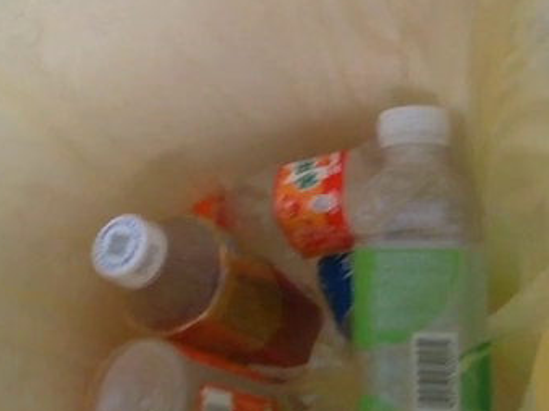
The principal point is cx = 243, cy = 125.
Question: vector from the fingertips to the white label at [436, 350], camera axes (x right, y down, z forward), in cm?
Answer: (7.6, 5.5, 16.1)

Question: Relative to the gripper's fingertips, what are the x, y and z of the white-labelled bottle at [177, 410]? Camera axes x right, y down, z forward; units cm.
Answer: (-3.0, 8.9, 18.4)

